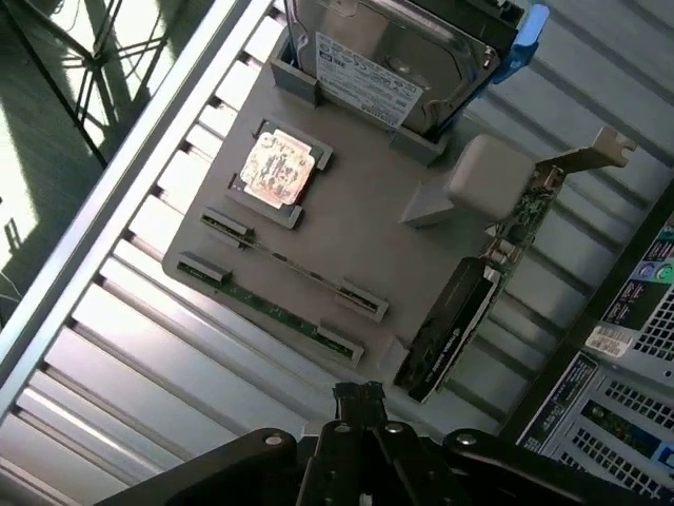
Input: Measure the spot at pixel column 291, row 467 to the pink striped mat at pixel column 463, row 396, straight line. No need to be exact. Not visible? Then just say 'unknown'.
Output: unknown
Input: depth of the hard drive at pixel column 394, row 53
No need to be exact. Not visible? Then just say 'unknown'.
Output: 191 mm
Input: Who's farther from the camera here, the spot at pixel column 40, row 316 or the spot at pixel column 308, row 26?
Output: the spot at pixel column 40, row 316
